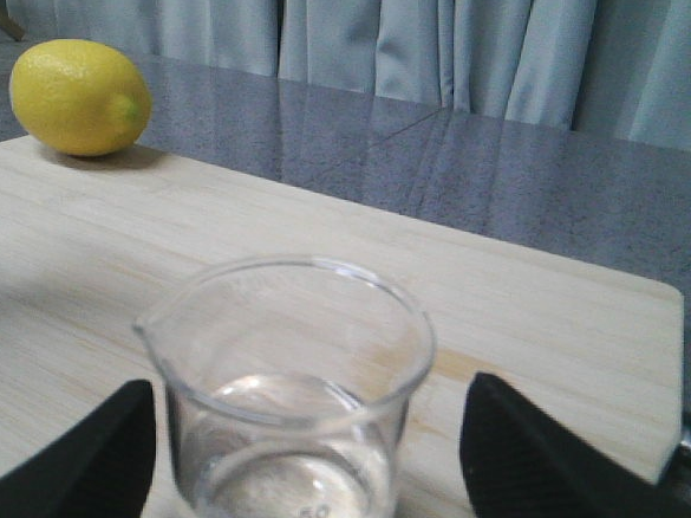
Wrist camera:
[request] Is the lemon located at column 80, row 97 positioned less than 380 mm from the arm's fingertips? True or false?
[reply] true
